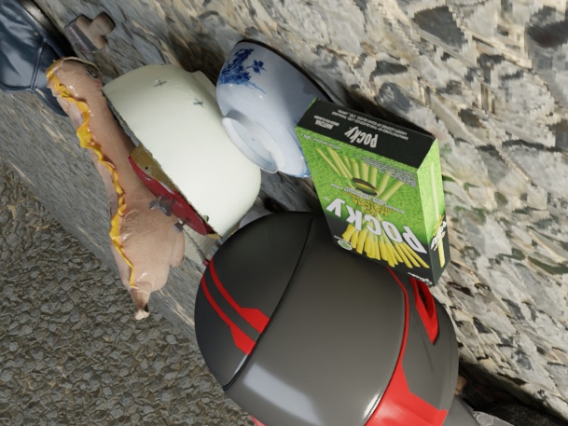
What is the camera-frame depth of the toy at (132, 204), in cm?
90.1
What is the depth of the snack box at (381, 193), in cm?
55.2
